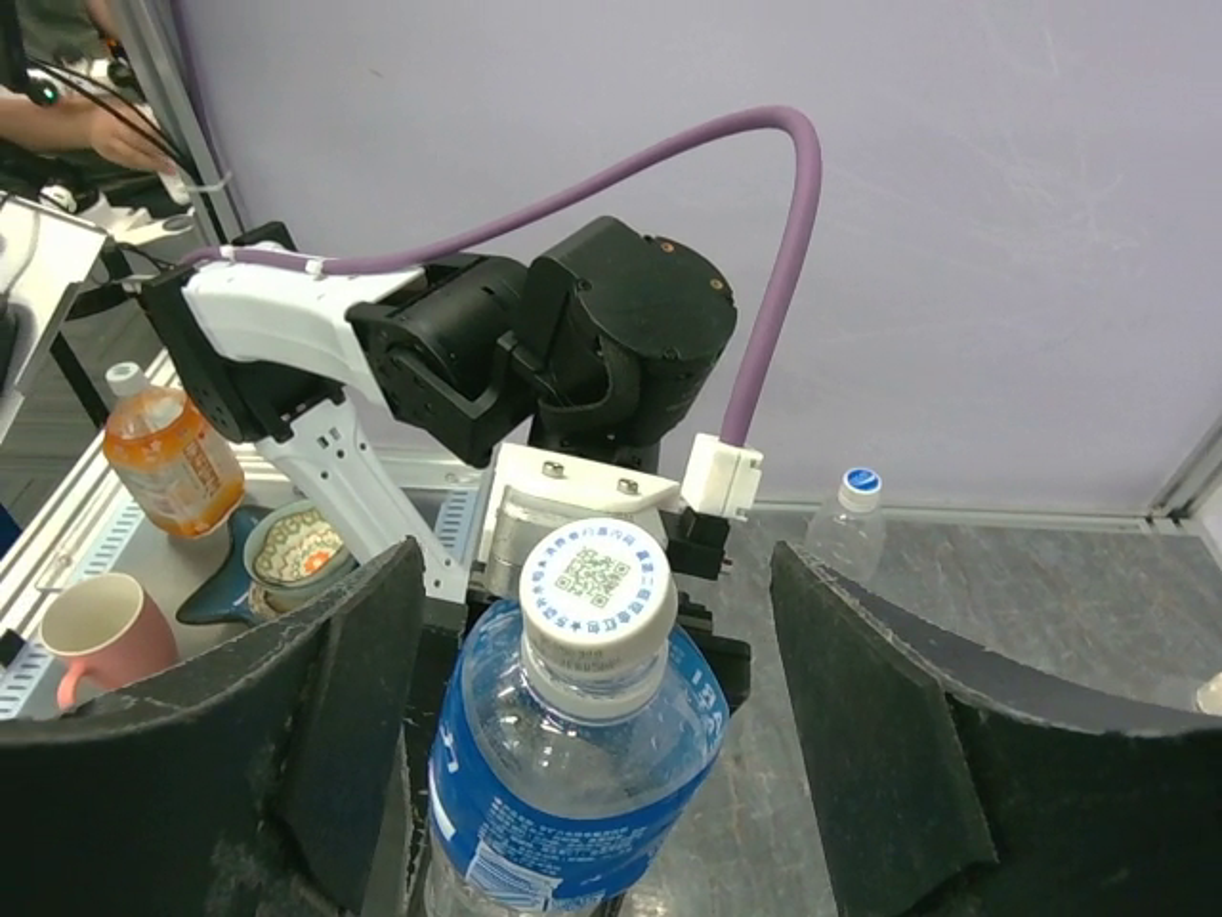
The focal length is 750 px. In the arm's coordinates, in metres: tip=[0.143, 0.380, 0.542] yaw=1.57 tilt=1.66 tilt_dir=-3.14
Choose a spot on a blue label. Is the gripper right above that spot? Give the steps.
Blue label: pixel (537, 860)
Where the gripper would land: (597, 564)
Gap right in the image ≈ -0.013 m
Gap up in the image ≈ -0.034 m
Image right, in the arm's axes = (cos(yaw), sin(yaw)) = (cos(1.57), sin(1.57)) = (0.001, 1.000)
Image up, in the arm's axes = (-sin(yaw), cos(yaw)) = (-1.000, 0.001)
Move = gap right * image right + gap up * image up = -0.013 * (0.001, 1.000) + (-0.034) * (-1.000, 0.001) = (0.034, -0.013) m
Goal = tip + move = (0.143, 0.380) + (0.034, -0.013) = (0.177, 0.367) m
Length of the move = sqrt(0.034^2 + (-0.013)^2) = 0.036 m
Lined up (within 0.02 m)? 0.036 >= 0.02, so no
